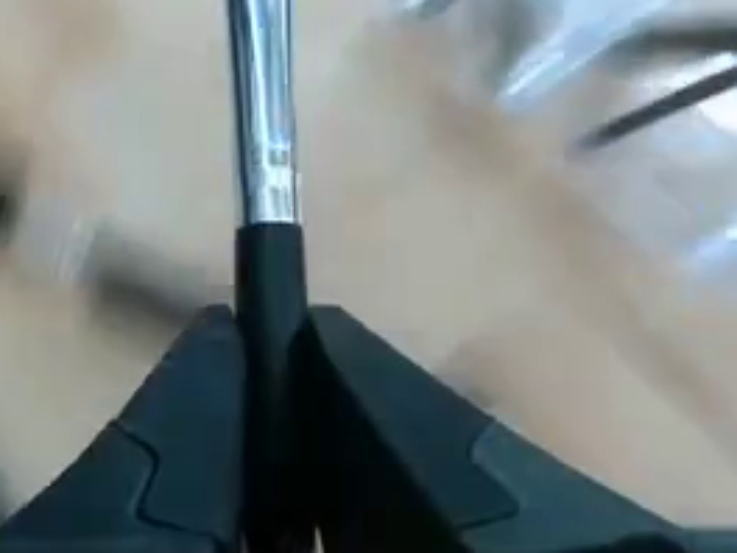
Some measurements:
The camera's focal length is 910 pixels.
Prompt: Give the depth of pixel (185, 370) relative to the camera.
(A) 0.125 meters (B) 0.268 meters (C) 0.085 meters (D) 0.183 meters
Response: C

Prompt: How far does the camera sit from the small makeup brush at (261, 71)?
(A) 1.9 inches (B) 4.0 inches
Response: B

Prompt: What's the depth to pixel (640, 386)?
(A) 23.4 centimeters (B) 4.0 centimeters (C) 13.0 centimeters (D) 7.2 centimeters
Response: A

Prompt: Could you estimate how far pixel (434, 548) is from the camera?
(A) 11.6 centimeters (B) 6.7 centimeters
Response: B

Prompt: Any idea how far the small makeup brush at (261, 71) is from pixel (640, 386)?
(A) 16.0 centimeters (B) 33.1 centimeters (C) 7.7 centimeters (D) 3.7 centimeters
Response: A

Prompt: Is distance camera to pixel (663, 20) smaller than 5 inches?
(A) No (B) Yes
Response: A

